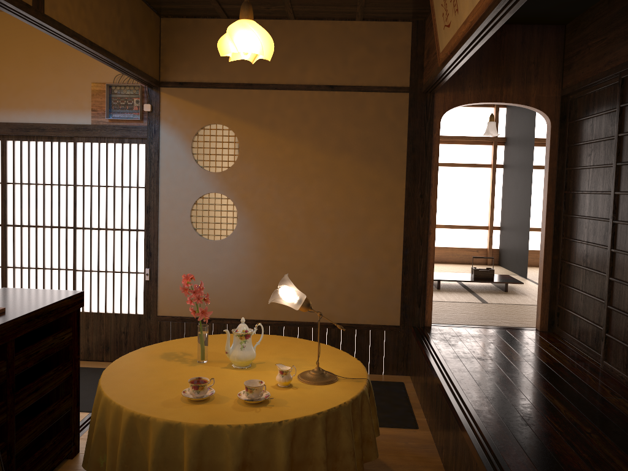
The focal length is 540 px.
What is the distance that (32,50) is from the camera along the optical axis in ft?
15.6

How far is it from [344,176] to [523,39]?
6.16 feet

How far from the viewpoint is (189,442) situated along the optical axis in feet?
6.83

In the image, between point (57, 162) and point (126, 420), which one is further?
point (57, 162)

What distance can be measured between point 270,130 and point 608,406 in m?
3.18

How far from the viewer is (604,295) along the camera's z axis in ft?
12.6

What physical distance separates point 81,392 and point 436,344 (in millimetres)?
2734

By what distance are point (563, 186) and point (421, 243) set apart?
1276mm

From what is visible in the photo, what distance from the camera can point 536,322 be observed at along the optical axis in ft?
15.6

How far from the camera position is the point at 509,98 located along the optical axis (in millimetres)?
4571

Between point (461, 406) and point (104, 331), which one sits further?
point (104, 331)

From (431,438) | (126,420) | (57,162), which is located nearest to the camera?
(126,420)

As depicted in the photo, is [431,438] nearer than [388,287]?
Yes

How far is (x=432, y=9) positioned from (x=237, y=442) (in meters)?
2.99

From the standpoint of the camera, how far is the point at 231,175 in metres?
4.72

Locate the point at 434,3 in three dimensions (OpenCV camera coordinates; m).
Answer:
(0.80, -1.43, 3.60)

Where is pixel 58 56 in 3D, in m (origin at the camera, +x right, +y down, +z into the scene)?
(-2.22, -1.43, 4.73)

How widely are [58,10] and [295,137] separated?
213 centimetres

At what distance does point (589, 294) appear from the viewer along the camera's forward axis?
13.3 feet

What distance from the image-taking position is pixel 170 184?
475 cm

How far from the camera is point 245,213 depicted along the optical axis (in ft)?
15.5

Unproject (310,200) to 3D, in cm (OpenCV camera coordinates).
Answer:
(-3, -16, 470)

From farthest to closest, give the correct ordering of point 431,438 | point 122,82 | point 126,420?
point 122,82 > point 431,438 > point 126,420
